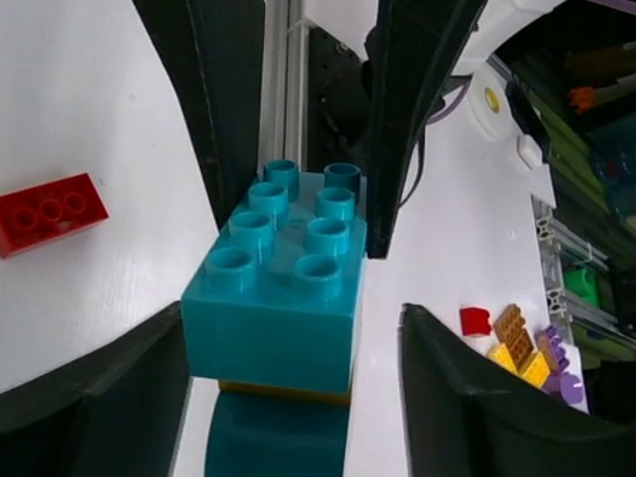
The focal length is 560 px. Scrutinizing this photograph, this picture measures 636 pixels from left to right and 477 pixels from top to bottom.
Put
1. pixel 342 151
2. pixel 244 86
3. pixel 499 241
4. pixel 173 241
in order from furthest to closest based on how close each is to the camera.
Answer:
pixel 499 241 > pixel 342 151 > pixel 173 241 > pixel 244 86

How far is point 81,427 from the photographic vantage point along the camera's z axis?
0.264ft

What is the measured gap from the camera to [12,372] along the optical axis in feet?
1.000

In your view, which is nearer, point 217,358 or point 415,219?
point 217,358

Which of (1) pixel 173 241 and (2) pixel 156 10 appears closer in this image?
(2) pixel 156 10

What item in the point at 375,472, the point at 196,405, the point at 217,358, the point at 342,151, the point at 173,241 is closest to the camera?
the point at 217,358

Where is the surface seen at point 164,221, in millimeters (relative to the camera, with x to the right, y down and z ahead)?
(-111, -12, 407)

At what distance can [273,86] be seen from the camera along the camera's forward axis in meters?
0.540

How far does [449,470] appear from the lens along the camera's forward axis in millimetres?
85

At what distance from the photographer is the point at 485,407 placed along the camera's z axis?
0.079m

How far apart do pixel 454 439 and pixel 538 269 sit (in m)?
0.841

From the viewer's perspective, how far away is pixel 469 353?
10.6 cm

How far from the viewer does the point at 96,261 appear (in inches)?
14.17

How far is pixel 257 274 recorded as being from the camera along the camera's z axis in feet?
0.349

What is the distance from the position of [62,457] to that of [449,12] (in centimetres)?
9.5

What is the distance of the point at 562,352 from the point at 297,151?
1.662 ft

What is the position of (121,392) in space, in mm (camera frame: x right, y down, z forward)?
(-34, 27, 96)

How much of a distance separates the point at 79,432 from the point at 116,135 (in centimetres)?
35.2

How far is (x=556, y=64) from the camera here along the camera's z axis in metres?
4.279

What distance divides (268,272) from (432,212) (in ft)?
1.937

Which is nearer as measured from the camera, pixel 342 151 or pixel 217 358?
pixel 217 358

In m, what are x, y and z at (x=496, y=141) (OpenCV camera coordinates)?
(0.280, -0.152, 0.884)

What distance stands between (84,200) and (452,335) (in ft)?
0.949
